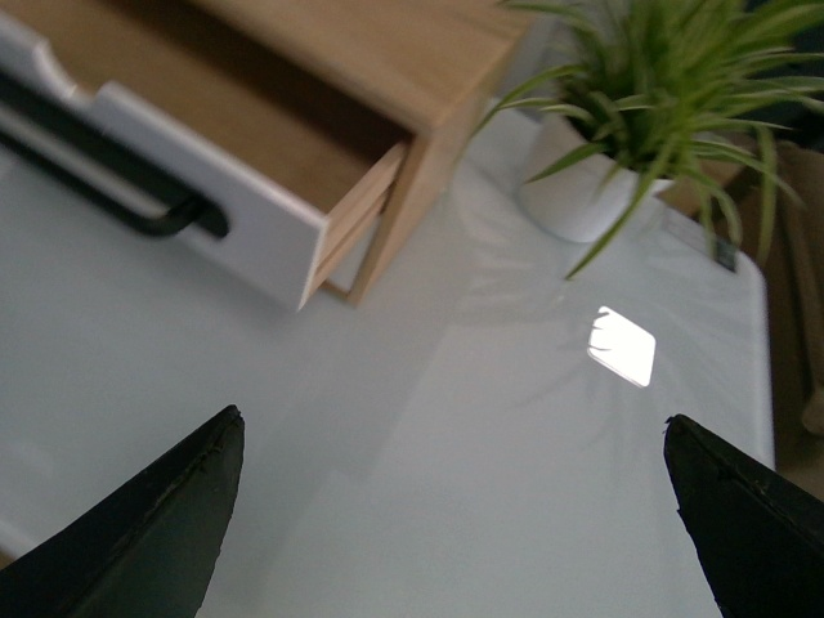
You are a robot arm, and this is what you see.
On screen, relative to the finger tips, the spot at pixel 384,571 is lower.
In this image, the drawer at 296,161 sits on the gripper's left.
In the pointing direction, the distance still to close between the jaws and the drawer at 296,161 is 30.5 cm.
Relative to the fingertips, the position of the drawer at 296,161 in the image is higher.
